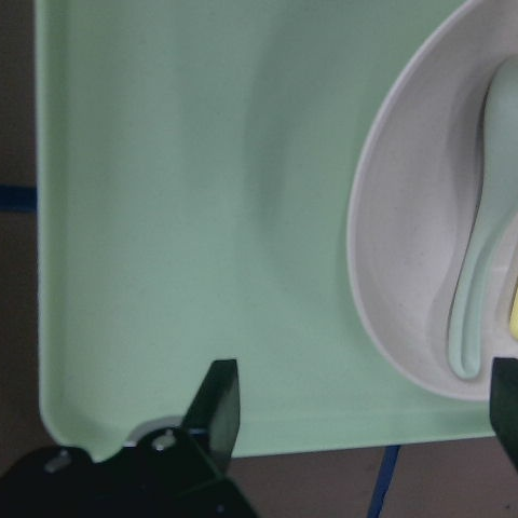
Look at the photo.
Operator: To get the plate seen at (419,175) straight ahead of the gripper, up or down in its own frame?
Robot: Up.
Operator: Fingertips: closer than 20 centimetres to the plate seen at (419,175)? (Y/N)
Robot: Y.
